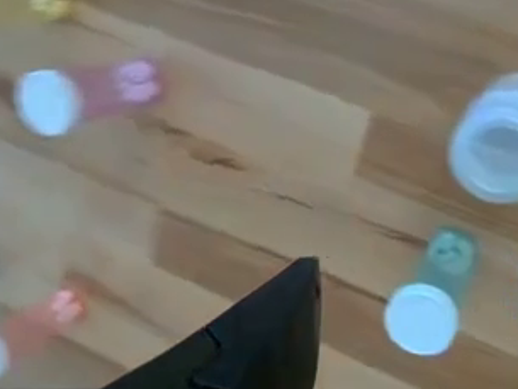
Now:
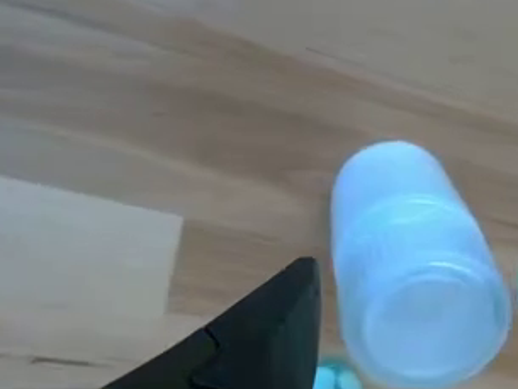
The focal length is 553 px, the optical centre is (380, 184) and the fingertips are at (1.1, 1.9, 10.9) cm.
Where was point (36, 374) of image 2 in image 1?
[276, 207]
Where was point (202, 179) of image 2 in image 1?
[387, 88]
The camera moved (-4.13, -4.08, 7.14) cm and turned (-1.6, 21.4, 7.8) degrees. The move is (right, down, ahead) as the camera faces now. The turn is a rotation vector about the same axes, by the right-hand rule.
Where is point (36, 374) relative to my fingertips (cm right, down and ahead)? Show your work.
Same point in image 1: (276, 207)
Lens distortion: small
With the camera's turn undone = (276, 207) rotated by (1.6, -21.4, -7.8) degrees = (39, 226)
Disparity in y = 226 − 374 = -148 px
Pixels from centre = 226 − 184 = 42 px
Depth = (focal length × move down − pixels from centre × move ahead) ÷ disparity = (553 × (-4.08) − 42 × 7.14) ÷ (-148) = (-2256.24 − 299.88) ÷ (-148) = -2556.12 ÷ (-148) = 17.3 cm
Right of the camera = (x − centre x) × depth ÷ focal length = (36 − 380) × 17.3 ÷ 553 = -10.8 cm
Down from the camera = (y − centre y) × depth ÷ focal length = (374 − 184) × 17.3 ÷ 553 = 5.9 cm
From the fingertips = (right, down, depth) − fingertips = (-10.8, 5.9, 17.3) − (1.1, 1.9, 10.9) = (-11.9, 4.0, 6.4) cm
Between the fingers? no
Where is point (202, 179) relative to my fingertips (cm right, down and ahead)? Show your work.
Same point in image 1: (387, 88)
Lens distortion: small
With the camera's turn undone = (387, 88) rotated by (1.6, -21.4, -7.8) degrees = (156, 79)
Disparity in y = 79 − 179 = -100 px
Pixels from centre = 79 − 184 = -105 px
Depth = (focal length × move down − pixels from centre × move ahead) ÷ disparity = (553 × (-4.08) − (-105) × 7.14) ÷ (-100) = (-2256.24 − (-749.7)) ÷ (-100) = -1506.54 ÷ (-100) = 15.1 cm
Right of the camera = (x − centre x) × depth ÷ focal length = (202 − 380) × 15.1 ÷ 553 = -4.9 cm
Down from the camera = (y − centre y) × depth ÷ focal length = (179 − 184) × 15.1 ÷ 553 = -0.1 cm
From the fingertips = (right, down, depth) − fingertips = (-4.9, -0.1, 15.1) − (1.1, 1.9, 10.9) = (-6.0, -2.0, 4.2) cm
Between the fingers? no
